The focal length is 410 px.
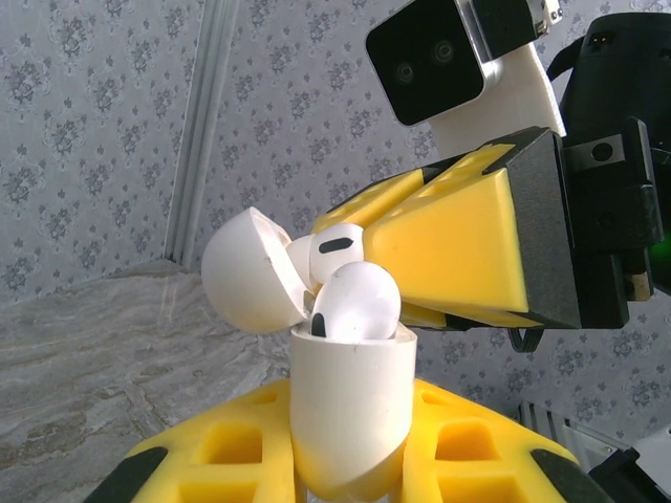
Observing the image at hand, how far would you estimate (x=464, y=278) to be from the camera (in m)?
0.090

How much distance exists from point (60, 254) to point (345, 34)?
0.554 metres

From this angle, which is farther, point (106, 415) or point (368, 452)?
point (106, 415)

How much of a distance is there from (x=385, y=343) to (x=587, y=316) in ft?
0.281

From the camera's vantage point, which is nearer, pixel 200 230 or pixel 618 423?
pixel 618 423

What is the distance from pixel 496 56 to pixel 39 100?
58.3 centimetres

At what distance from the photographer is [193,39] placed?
0.715 metres

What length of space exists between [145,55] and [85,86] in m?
0.116

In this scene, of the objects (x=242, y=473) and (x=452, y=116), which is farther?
(x=452, y=116)

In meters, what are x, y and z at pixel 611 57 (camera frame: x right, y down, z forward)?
(0.107, -0.075, 0.157)

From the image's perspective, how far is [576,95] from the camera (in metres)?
0.163

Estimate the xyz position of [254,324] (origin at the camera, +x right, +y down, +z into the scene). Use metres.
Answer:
(-0.015, 0.014, 0.078)

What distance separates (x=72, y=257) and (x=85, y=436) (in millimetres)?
339

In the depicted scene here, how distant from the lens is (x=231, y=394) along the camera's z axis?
1.716 ft

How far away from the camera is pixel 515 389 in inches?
25.66

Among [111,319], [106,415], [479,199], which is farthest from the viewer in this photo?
[111,319]

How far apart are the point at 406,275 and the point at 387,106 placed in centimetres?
60.4

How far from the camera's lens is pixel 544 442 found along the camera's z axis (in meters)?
0.065

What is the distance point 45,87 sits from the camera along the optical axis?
0.515 metres

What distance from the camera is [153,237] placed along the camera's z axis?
0.808 metres

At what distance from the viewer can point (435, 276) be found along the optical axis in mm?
88

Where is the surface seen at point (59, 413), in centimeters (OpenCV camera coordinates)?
(-28.5, 16.8, 42.3)

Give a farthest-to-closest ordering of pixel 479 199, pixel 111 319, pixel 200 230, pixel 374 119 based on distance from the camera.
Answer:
pixel 200 230 > pixel 374 119 > pixel 111 319 > pixel 479 199
